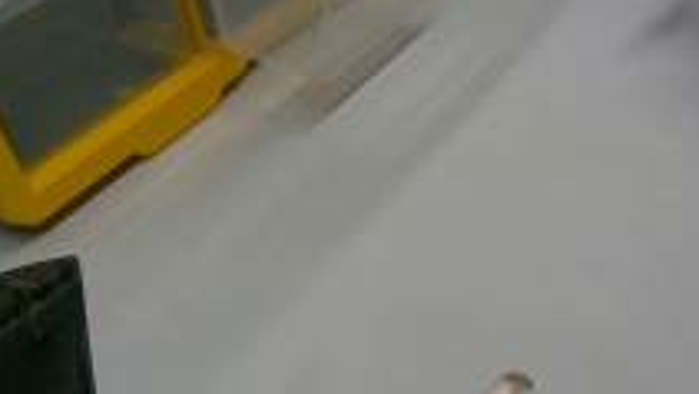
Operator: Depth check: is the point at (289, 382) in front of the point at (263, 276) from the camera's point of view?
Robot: Yes
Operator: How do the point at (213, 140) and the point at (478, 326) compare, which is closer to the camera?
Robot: The point at (478, 326)
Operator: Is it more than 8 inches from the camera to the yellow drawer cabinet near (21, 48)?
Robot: Yes
